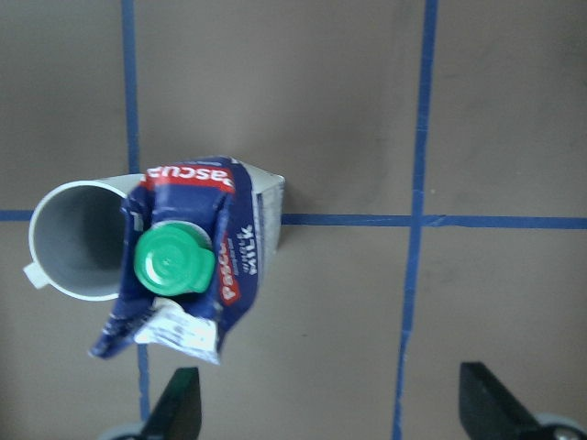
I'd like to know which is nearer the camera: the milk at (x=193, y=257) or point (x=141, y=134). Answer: The milk at (x=193, y=257).
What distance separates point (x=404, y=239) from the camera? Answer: 371 mm.
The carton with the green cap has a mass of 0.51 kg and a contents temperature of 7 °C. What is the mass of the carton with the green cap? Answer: 0.51 kg
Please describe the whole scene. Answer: A grey-brown surface is marked with a grid of blue lines. On the left, a dark blue and red carton with a green cap stands next to a white cup whose opening faces the camera. The right side of the surface is empty, and dark gripper fingers show at the bottom edge.
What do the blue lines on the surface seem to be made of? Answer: They seem to be made of strips of tape.
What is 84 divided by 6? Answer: 84 divided by 6 is 14.
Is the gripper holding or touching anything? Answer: No, its dark fingers are apart at the bottom of the view and aren't holding anything.
